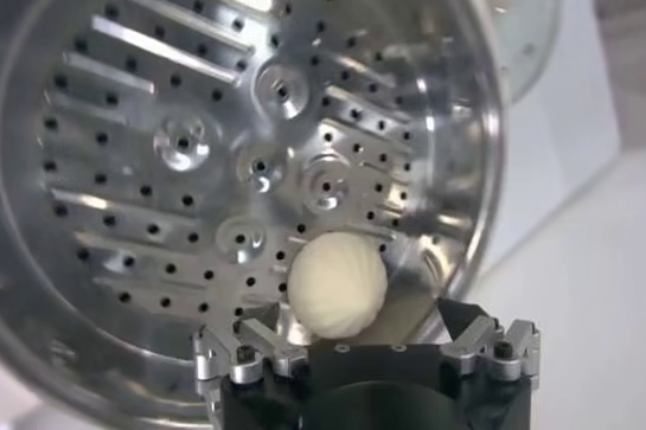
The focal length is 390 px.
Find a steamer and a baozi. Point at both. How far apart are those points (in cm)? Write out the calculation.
Steamer: pixel (459, 136), depth ≈ 28.5 cm
Baozi: pixel (337, 284), depth ≈ 27.4 cm
Offset across the image ≈ 13.8 cm
Depth offset = 28.5 - 27.4 = 1.1 cm
Total distance = √(offset across the image² + depth offset²) = √(13.8² + 1.1²) = 13.8 cm
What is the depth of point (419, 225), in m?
0.320
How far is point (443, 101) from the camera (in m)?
0.287
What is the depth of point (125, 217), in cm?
23.8
